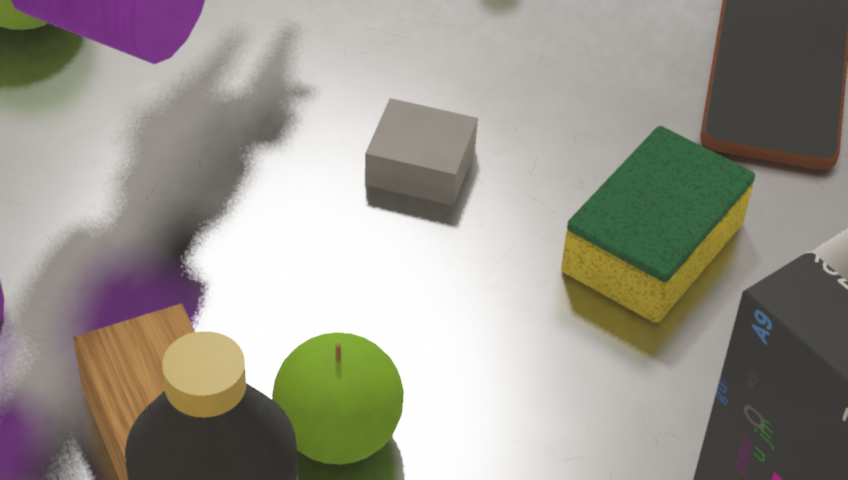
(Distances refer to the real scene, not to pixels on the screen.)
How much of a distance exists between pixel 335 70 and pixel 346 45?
2.3cm

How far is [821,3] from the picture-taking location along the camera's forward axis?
105.4cm

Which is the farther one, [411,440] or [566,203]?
[566,203]

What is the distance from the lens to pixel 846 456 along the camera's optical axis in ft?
2.179

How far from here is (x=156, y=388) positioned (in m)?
0.804

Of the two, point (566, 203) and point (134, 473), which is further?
point (566, 203)

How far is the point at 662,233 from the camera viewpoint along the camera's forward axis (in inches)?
34.67

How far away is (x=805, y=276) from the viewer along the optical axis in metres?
0.677

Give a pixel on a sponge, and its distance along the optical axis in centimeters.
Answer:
(657, 223), 88.5 centimeters

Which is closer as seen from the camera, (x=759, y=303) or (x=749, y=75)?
(x=759, y=303)

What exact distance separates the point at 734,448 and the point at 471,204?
0.856ft

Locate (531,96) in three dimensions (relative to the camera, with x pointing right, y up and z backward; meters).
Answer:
(0.061, 0.081, -1.001)

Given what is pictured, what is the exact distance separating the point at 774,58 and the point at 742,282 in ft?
0.558

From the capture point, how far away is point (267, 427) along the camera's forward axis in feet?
2.185

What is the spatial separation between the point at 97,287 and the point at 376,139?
0.546 ft

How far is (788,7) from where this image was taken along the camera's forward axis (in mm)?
1050

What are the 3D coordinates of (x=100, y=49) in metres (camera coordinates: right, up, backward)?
(-0.186, 0.109, -1.013)

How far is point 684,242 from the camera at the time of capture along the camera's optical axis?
877 mm
